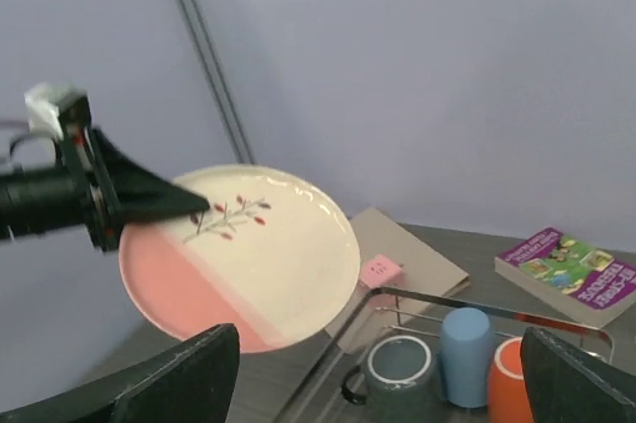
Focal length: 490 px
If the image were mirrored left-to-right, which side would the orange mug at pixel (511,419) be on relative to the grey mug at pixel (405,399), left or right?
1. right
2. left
2.
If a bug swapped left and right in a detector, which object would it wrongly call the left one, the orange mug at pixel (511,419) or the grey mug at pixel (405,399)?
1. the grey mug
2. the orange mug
2.
